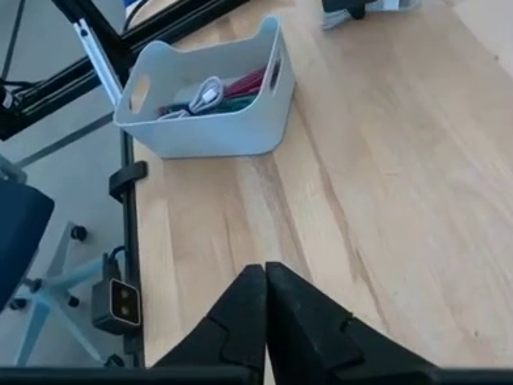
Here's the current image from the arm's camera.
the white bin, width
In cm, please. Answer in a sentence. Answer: Edge to edge, the white bin spans 21.8 cm.
